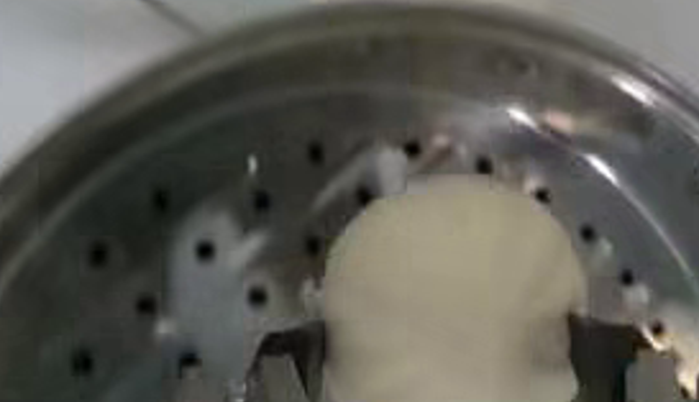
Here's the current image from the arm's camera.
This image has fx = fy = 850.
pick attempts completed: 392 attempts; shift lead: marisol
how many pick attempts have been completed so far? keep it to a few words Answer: 392 attempts
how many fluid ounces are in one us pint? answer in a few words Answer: 16 fluid ounces
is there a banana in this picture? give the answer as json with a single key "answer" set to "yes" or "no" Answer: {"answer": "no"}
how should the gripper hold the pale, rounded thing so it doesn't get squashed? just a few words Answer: gently, with a light grip
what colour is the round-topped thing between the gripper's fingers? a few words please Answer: creamy off-white
what depth is the baozi at <446, 295> at
Give it in metres. Answer: 0.237 metres
At what distance from the camera does the spot at <428, 136> appear (metres)? Answer: 0.294 metres
